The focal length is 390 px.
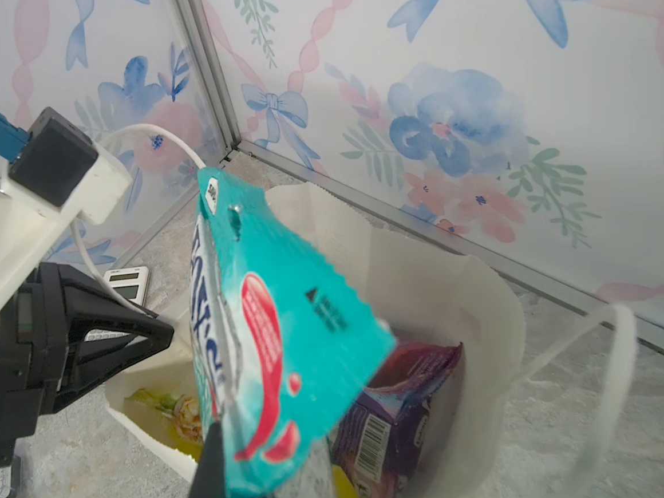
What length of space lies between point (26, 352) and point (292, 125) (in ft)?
1.812

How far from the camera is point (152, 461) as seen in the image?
429 mm

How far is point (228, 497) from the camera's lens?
6.9 centimetres

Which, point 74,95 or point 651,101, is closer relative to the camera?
point 651,101

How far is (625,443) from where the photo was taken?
0.445 meters

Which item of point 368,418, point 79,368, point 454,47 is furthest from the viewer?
point 454,47

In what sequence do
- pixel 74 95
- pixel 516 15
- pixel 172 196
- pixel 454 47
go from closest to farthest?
pixel 516 15
pixel 454 47
pixel 74 95
pixel 172 196

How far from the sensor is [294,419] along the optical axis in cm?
6.6

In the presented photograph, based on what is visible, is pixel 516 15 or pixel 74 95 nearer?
pixel 516 15

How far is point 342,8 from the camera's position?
443 mm

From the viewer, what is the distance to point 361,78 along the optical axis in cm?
49.7

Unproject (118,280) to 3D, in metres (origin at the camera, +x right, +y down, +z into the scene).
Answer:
(-0.332, 0.048, 0.544)

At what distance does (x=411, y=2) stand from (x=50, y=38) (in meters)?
0.428

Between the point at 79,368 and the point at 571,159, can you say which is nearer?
the point at 79,368

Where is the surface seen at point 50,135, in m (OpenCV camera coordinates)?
(-0.119, -0.045, 0.138)

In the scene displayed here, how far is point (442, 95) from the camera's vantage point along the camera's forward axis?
0.457m

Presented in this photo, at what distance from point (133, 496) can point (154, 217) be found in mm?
430

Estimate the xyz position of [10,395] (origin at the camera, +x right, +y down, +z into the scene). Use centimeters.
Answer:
(-13.5, 5.9, 13.9)

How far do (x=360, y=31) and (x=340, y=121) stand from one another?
0.431 feet

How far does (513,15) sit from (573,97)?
0.086 m

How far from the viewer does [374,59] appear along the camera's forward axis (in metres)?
0.469

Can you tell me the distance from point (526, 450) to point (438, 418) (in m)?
0.199

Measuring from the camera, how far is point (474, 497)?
1.376ft
